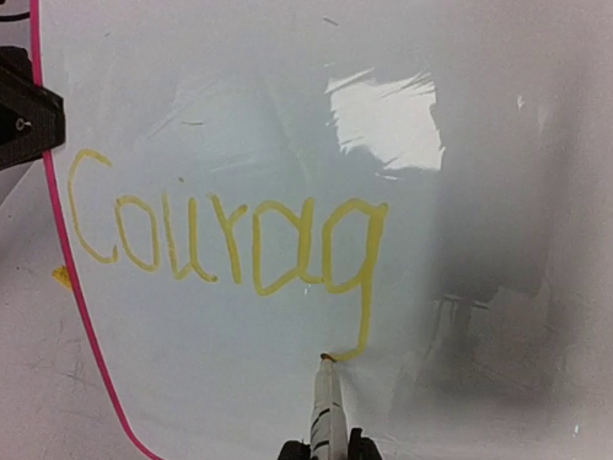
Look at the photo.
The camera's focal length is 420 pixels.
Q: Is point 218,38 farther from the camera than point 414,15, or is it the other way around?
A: point 218,38
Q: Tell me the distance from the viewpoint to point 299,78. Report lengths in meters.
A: 0.11
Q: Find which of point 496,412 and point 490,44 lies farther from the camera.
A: point 496,412
